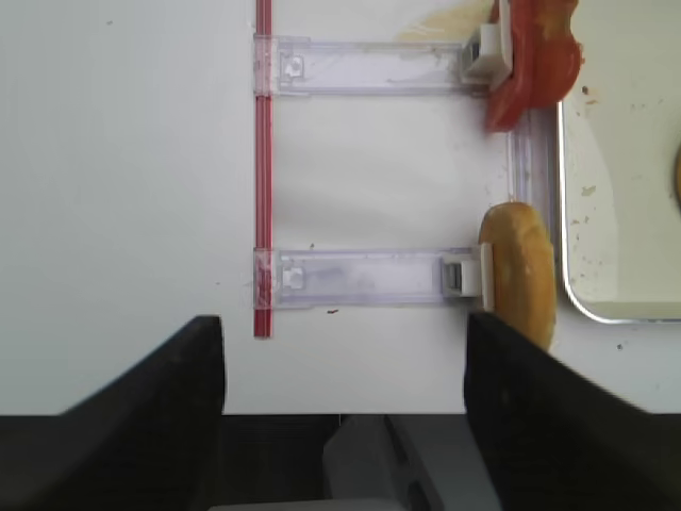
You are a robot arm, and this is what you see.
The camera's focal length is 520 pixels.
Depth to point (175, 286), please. It's roughly 33.2cm from the lens.
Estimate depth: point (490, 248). Approximately 28.7cm.
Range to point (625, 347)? The depth is 33.7cm.
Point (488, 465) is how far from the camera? The camera is 10.6cm from point (488, 465).
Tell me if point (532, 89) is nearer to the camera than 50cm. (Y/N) Y
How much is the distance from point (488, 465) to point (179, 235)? It comes to 26.7cm.
